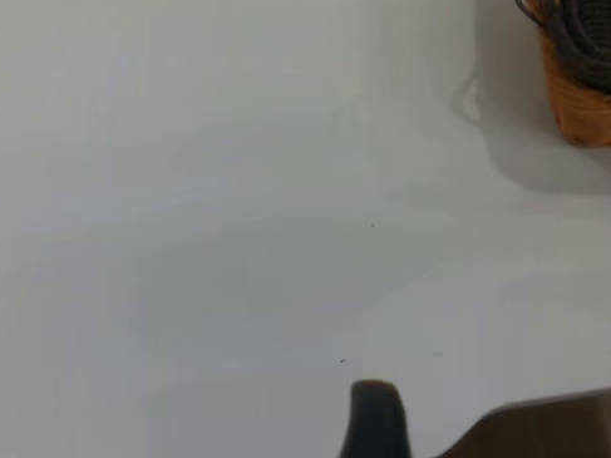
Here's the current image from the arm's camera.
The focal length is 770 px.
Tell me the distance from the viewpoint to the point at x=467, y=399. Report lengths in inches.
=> 16.9 inches
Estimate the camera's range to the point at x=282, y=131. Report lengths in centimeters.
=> 51.4 centimeters
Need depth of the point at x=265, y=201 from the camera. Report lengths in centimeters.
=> 49.1 centimeters
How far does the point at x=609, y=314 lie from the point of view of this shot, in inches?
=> 18.0 inches
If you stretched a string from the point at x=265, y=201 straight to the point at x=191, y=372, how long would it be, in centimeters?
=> 11.9 centimeters
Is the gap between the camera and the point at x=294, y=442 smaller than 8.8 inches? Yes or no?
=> No
